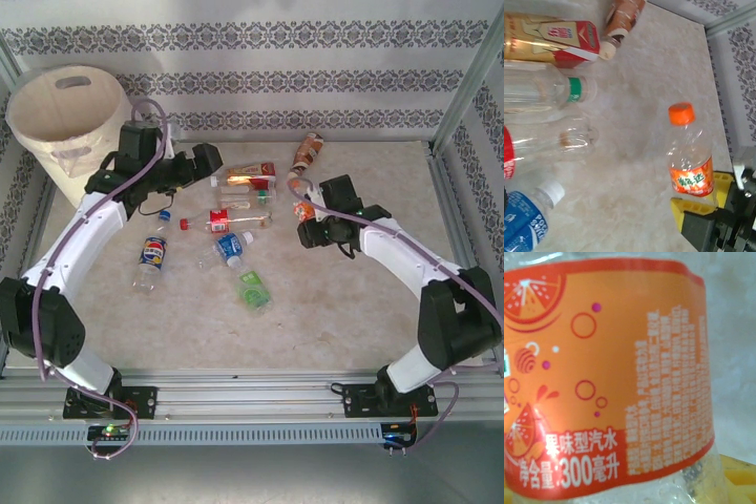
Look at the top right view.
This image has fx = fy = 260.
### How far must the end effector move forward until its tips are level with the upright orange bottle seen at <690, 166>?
6.6 inches

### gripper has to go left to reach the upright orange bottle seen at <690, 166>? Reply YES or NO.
NO

